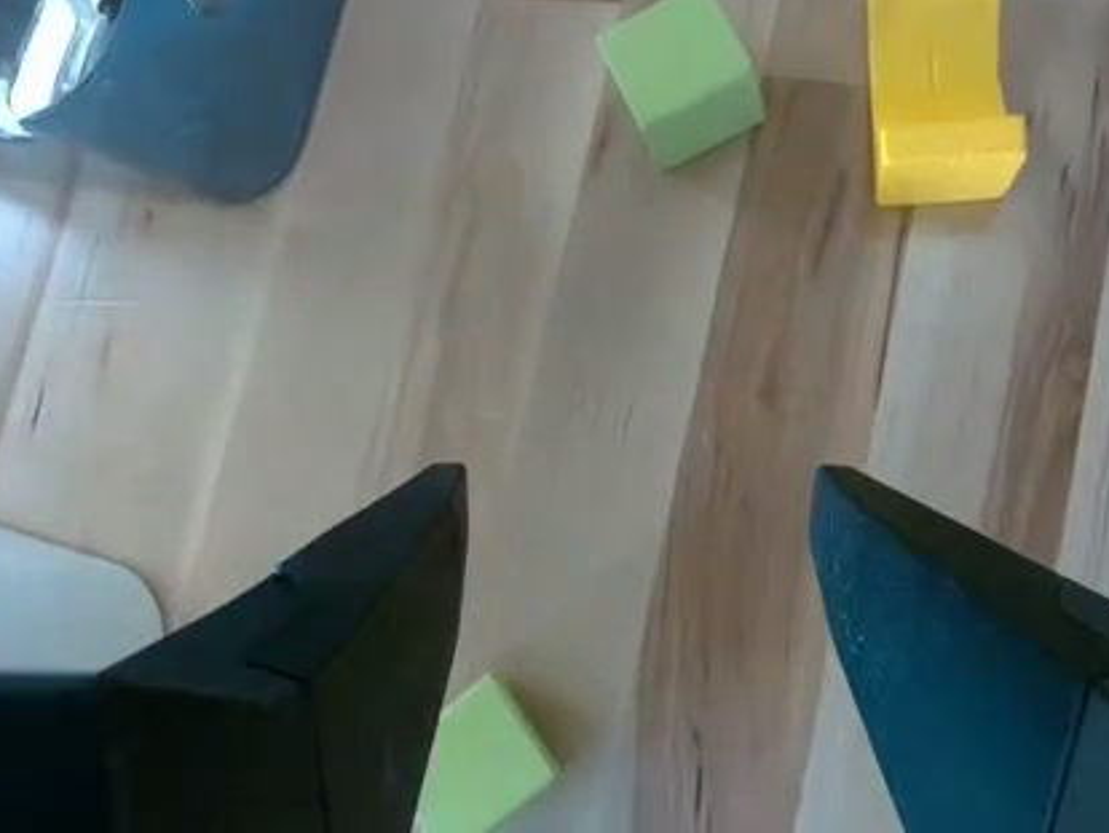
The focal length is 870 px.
**Does the yellow arched block @ column 946, row 127 have to move left or right to be centred horizontally in the picture? Return JSON.**
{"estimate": "left"}

**Would the green cube @ column 679, row 60 turn out narrow enough for fingers spreading to 5 centimeters? Return JSON.**
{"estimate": true}

**Which side of the green cube @ column 679, row 60 is the yellow arched block @ column 946, row 127 on in the image, left or right? Return JSON.**
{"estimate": "right"}

